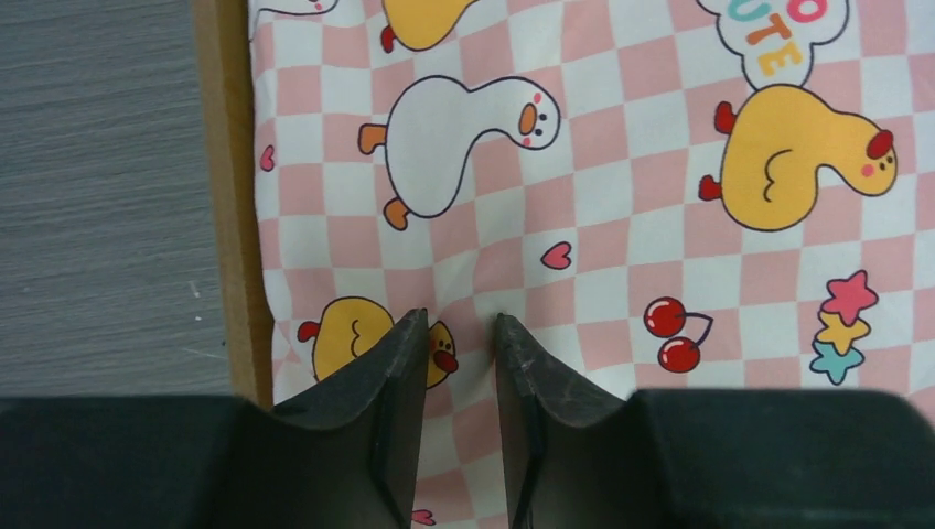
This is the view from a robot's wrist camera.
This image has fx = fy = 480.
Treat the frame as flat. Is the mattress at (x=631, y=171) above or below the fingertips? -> Above.
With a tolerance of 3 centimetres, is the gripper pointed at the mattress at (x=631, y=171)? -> No.
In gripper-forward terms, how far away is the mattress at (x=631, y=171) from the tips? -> 27 millimetres.
